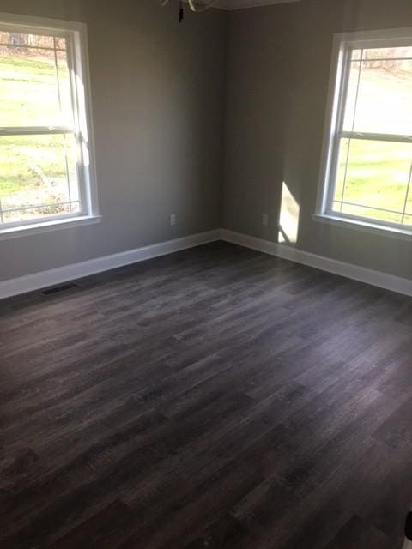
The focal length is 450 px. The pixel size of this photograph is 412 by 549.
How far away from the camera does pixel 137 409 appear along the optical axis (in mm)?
2465

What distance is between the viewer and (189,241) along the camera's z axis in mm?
5184

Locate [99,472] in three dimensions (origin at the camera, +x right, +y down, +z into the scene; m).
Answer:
(-0.48, 0.89, 2.04)

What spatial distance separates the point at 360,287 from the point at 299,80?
2.03m

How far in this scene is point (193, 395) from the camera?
8.51ft

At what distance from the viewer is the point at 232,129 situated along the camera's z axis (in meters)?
5.05

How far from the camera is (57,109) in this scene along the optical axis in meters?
3.84

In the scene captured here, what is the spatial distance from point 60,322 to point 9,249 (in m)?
0.86

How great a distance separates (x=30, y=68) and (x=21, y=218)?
3.93 feet

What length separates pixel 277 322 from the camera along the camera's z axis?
137 inches

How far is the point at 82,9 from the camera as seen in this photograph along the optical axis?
12.0ft

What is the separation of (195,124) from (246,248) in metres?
1.47

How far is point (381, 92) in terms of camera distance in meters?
3.83

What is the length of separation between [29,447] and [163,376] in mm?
856

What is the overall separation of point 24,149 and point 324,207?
277cm

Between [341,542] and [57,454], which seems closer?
[341,542]

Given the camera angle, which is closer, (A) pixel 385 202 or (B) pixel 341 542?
(B) pixel 341 542

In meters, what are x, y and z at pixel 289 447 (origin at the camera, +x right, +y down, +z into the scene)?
(0.41, 0.84, 2.22)

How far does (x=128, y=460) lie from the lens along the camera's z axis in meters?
2.11

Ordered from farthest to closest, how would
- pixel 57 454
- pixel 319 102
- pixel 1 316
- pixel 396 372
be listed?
pixel 319 102
pixel 1 316
pixel 396 372
pixel 57 454

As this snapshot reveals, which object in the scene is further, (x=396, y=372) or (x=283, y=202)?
(x=283, y=202)

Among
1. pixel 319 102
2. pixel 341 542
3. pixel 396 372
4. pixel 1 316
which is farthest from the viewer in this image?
pixel 319 102

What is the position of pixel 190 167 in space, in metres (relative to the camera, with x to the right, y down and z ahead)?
(-0.17, -1.16, 4.93)
